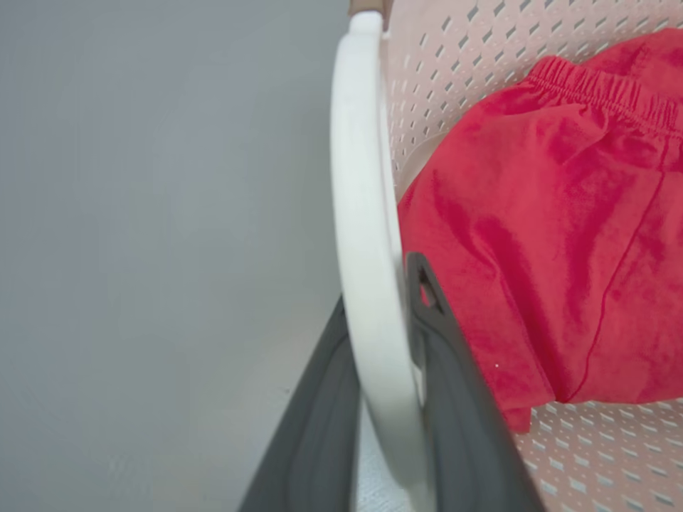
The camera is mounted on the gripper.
* **estimated 3D distance, the point at (639, 269) to the point at (113, 166):** 0.434 m
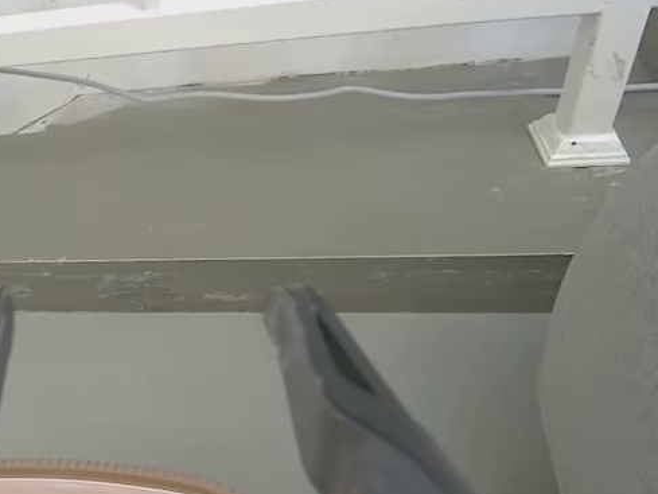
* **estimated 3D distance, the point at (378, 154) to the point at (471, 213):** 0.123 m
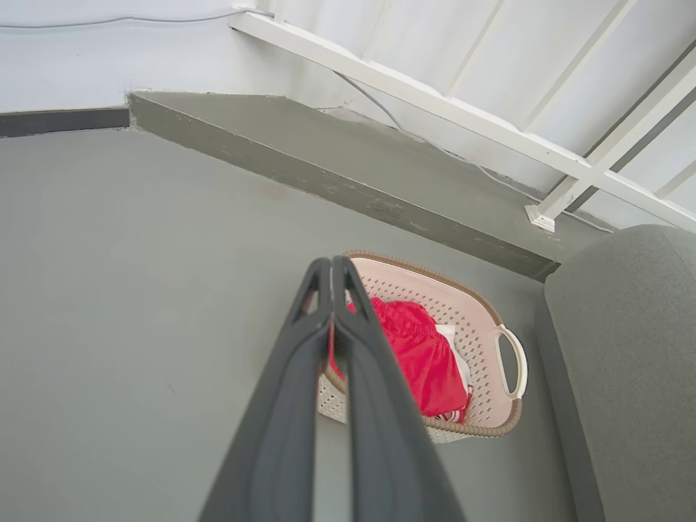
* **estimated 3D distance, the point at (470, 448) to the point at (109, 231):** 0.664 m
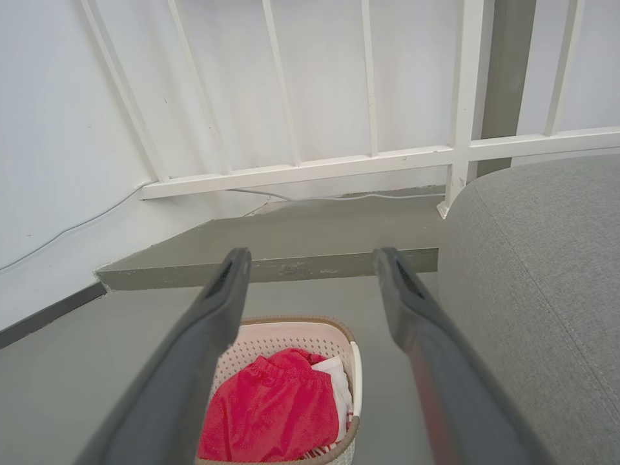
* **estimated 3D distance, the point at (280, 155) to the point at (11, 51):** 0.698 m
